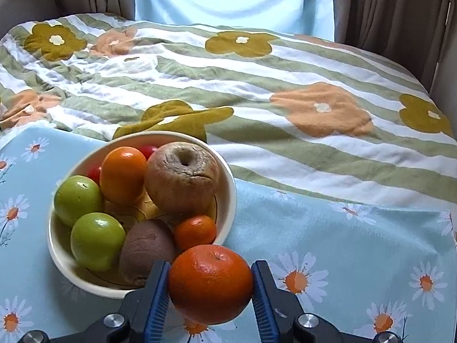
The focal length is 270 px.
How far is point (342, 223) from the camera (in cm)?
26.7
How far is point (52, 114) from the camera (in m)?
0.783
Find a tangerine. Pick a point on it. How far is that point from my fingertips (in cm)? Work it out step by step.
Where the fingertips would meet: pixel (210, 276), depth ≈ 12.9 cm
Tangerine: pixel (210, 283), depth ≈ 10.0 cm
Forward = object depth - fingertip depth = 10.0 - 12.9 = -2.9 cm
Right of the fingertips ≈ 0.0 cm
Down from the fingertips ≈ -0.5 cm
Total distance = √(forward² + right² + down²) = √((-2.9)² + 0.0² + (-0.5)²) = 2.9 cm
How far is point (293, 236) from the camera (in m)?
0.264
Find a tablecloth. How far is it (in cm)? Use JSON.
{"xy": [319, 234], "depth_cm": 26.1}
